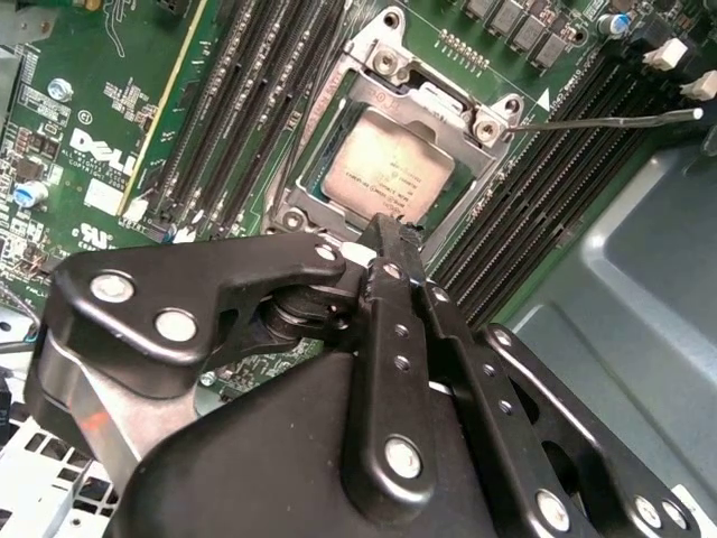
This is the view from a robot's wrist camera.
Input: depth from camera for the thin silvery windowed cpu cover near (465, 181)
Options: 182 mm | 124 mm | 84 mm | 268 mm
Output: 182 mm
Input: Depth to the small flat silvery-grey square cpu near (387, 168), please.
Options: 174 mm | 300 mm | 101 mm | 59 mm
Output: 174 mm
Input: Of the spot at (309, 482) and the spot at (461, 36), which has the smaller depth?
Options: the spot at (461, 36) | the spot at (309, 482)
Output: the spot at (309, 482)
